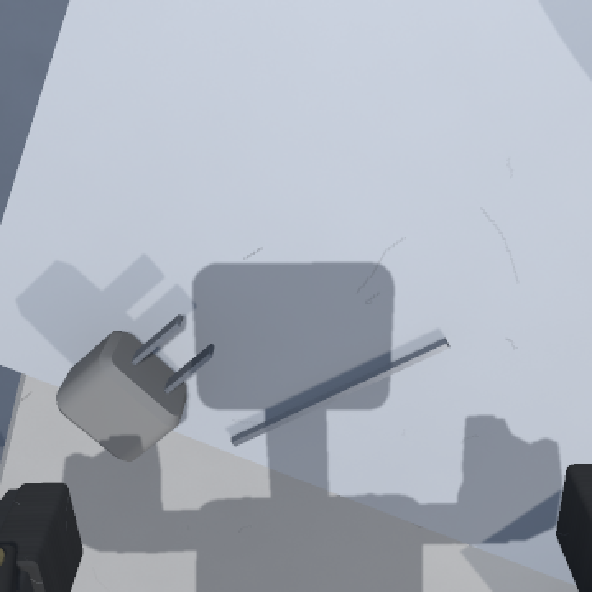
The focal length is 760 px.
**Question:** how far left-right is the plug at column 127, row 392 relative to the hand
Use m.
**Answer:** 0.051 m left

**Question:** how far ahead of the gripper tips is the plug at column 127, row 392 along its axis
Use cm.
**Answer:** approx. 7.0 cm

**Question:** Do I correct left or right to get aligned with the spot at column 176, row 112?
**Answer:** left

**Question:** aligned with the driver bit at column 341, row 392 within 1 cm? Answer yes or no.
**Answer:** no

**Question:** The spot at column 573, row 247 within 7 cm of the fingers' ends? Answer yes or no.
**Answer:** no

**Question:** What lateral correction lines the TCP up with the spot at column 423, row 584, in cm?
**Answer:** 4.1 cm right

